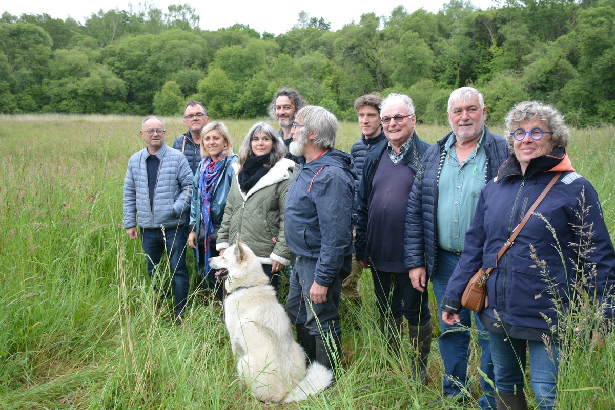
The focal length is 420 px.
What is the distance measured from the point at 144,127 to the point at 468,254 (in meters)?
3.70

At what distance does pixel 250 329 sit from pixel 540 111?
7.85 feet

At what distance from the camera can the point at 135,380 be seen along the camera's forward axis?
8.80 ft

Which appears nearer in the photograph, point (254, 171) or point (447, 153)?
point (447, 153)

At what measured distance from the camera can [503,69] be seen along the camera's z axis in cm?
3594

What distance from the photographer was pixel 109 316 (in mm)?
3896

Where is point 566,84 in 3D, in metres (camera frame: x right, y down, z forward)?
(16.15, -7.54, 25.98)

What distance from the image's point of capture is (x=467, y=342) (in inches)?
115

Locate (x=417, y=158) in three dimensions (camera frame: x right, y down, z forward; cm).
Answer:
(84, -35, 315)

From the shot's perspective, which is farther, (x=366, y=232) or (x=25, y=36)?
(x=25, y=36)

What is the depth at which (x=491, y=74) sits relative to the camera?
37.0 metres

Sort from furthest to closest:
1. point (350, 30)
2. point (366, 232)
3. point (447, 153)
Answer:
point (350, 30) > point (366, 232) > point (447, 153)

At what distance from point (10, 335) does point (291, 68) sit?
1595 inches

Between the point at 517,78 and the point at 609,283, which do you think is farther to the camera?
the point at 517,78

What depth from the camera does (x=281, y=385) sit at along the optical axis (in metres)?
2.96

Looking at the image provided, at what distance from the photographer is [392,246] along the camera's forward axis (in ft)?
10.5

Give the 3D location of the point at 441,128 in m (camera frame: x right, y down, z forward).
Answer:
(4.15, -2.37, 12.95)

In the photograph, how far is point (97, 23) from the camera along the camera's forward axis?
76.6m

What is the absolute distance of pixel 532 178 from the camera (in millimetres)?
2176

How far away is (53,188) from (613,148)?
9133mm

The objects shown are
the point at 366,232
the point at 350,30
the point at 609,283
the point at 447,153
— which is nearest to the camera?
the point at 609,283

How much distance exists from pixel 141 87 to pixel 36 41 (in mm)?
11615

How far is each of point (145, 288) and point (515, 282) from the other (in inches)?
142
